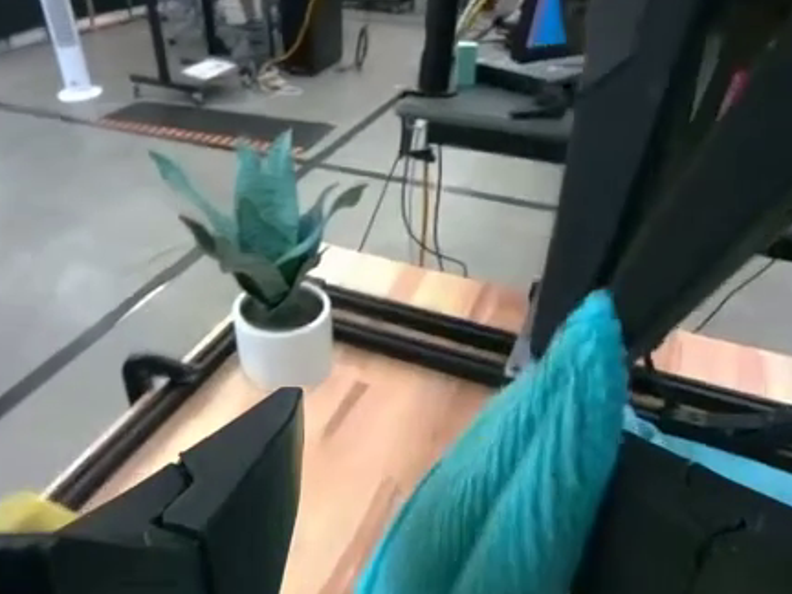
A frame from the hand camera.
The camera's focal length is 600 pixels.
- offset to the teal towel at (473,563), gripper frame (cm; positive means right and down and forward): [0.6, 0.5, -3.2]
